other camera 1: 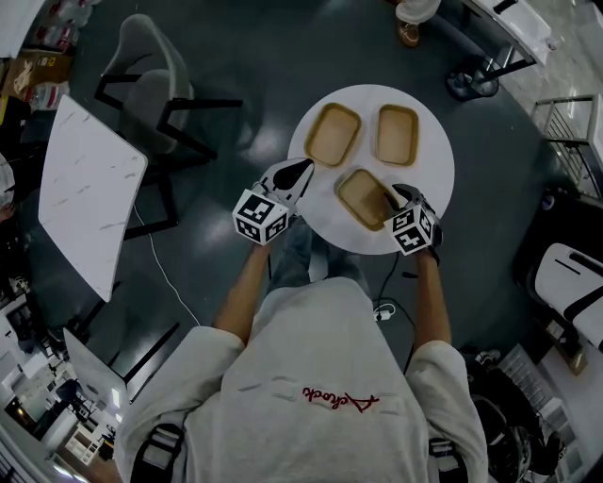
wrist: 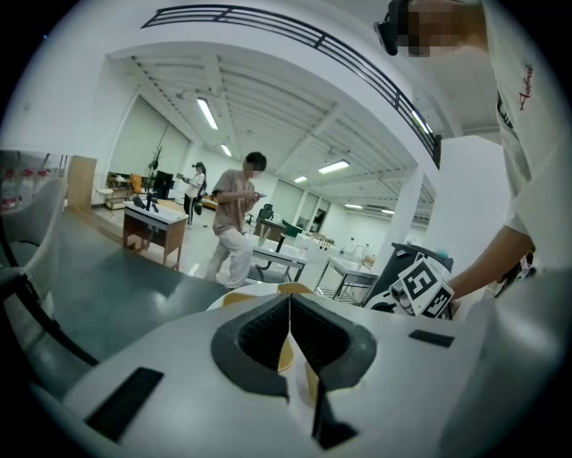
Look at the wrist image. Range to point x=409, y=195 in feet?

5.4

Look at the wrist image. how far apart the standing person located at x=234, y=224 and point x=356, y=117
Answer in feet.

6.4

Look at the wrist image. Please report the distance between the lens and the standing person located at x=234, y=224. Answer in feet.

4.0

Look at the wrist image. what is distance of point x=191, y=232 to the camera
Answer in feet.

8.7

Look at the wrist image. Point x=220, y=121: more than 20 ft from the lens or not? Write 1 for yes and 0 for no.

0

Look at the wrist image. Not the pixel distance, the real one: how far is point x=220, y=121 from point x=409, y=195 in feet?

14.8

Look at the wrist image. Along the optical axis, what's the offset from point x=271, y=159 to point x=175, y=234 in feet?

-12.3

